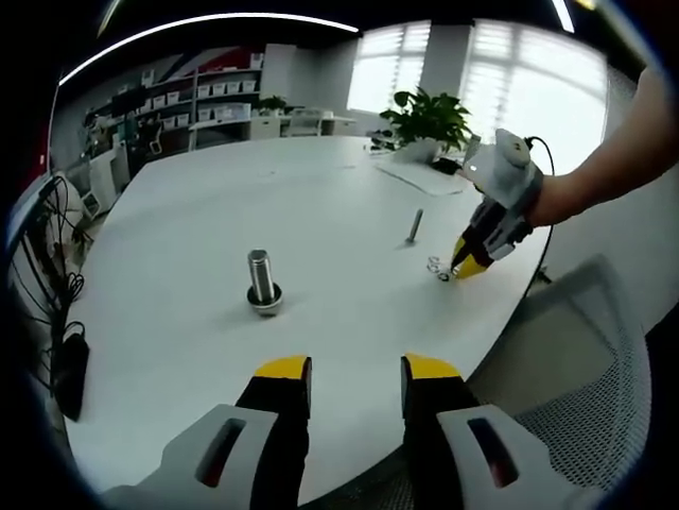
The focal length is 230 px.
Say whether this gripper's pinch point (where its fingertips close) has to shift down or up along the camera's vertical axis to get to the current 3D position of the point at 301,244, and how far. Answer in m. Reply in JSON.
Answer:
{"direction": "up", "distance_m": 0.070}

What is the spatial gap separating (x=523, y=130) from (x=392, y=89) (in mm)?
2263

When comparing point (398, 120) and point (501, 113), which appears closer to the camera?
point (398, 120)

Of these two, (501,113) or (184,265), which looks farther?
(501,113)

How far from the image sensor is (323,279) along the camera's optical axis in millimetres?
266

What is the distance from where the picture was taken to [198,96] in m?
2.93

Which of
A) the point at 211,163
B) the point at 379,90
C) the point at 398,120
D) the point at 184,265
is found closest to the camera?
the point at 184,265

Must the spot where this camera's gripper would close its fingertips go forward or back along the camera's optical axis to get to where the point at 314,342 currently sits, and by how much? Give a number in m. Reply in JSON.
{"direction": "forward", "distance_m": 0.074}

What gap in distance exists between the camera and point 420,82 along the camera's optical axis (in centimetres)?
227.0

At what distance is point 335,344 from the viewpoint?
0.20 m

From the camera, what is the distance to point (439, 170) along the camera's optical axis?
85.9cm

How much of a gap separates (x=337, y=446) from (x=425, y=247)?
312 mm

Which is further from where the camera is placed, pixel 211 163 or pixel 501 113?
pixel 501 113

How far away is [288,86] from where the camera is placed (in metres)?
3.67

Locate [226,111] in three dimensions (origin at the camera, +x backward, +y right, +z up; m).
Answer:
(-2.377, -1.848, 2.152)

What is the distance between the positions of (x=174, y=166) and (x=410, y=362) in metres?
0.91

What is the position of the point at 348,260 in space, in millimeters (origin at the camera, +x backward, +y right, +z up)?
(-301, -6, -3)

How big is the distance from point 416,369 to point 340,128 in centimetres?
322.7

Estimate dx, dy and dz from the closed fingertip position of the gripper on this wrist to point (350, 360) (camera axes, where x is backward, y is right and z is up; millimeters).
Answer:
(-65, 1, -42)

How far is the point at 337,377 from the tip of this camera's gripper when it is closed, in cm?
7.3

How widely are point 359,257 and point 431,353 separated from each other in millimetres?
159

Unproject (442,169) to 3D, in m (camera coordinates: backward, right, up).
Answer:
(-0.866, 0.390, 0.385)

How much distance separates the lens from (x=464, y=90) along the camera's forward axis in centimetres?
186.0

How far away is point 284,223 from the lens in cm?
35.1

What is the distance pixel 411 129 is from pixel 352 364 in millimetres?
942

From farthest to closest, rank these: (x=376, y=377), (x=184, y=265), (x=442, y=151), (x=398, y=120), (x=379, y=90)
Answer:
(x=379, y=90), (x=442, y=151), (x=398, y=120), (x=184, y=265), (x=376, y=377)

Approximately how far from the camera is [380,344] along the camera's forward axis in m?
0.21
